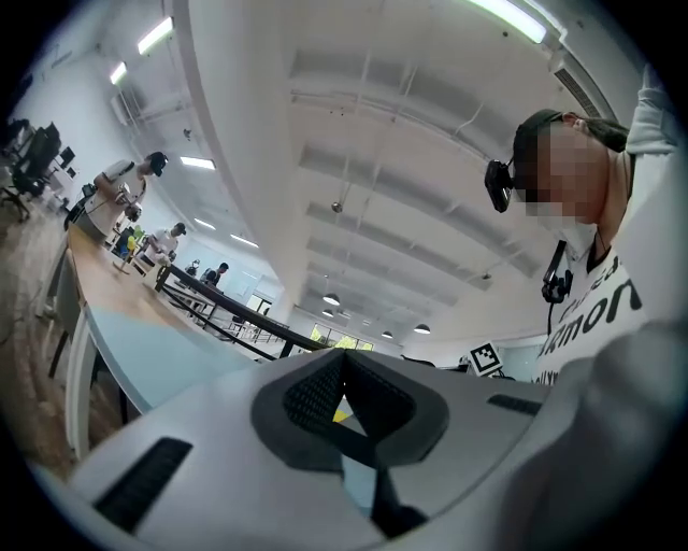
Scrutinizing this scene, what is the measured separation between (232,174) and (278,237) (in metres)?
1.945

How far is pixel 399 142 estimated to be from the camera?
1890 millimetres

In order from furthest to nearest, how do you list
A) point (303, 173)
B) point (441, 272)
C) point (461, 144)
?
point (441, 272) → point (303, 173) → point (461, 144)

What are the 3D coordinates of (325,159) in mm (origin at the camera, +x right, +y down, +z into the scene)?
(-325, -2026, 2549)

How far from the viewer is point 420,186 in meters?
2.397

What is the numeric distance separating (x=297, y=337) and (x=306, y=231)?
4131 millimetres

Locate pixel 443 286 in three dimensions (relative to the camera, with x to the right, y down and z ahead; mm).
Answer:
(3035, 413, 4473)

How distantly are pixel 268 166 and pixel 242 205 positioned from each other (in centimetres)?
68.0

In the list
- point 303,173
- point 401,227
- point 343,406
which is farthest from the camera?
point 401,227

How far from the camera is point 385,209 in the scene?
3.130 metres

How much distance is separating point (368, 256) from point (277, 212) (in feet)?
8.974

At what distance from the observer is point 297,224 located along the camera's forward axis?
3.980 m

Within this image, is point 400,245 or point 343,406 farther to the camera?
point 400,245

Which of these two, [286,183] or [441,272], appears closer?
[286,183]

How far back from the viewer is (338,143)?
7.262 feet

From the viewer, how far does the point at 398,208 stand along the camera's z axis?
298.7 cm

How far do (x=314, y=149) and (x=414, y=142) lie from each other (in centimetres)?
164.8

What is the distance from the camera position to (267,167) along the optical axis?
1.976 metres

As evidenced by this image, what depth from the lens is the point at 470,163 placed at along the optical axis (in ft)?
4.967

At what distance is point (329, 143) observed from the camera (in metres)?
2.246

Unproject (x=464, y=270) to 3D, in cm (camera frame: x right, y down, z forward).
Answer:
(320.1, -6.7, 370.4)

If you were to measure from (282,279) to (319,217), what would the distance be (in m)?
2.192

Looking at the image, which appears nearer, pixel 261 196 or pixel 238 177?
pixel 238 177
